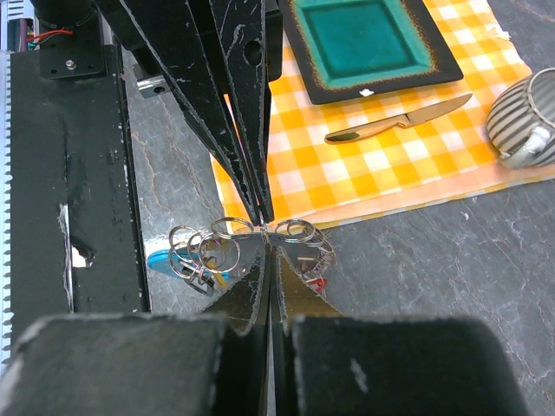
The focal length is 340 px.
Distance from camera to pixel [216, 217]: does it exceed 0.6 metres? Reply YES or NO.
NO
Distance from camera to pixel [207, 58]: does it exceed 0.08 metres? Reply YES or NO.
YES
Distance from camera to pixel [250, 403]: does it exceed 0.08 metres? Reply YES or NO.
NO
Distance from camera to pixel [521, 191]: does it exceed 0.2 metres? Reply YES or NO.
YES
